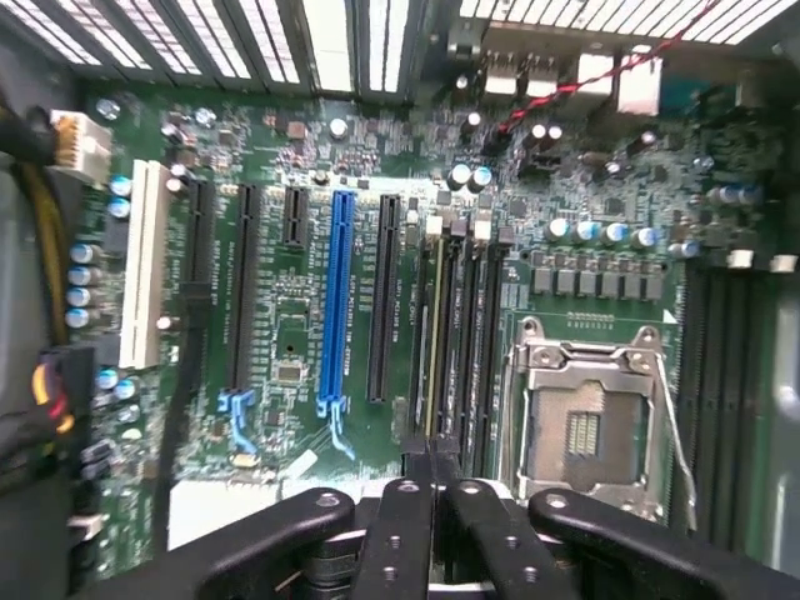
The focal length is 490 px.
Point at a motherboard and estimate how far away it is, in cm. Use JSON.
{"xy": [409, 280], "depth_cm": 22.3}
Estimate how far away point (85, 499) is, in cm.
21.1
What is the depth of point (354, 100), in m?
0.22
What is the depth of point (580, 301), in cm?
22.7
